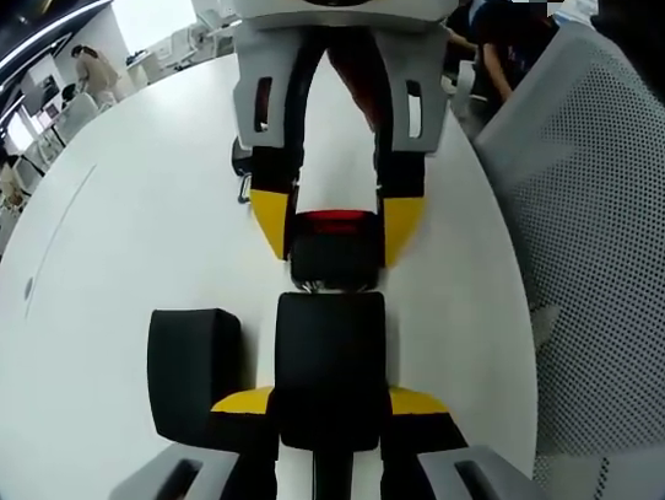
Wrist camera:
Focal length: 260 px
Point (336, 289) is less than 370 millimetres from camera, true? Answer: Yes.
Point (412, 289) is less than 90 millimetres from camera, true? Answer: No.
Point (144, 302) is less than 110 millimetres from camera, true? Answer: No.
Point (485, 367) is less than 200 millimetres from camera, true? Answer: Yes.
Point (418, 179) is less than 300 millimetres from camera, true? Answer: Yes.
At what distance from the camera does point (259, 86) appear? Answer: Maybe 0.11 metres.
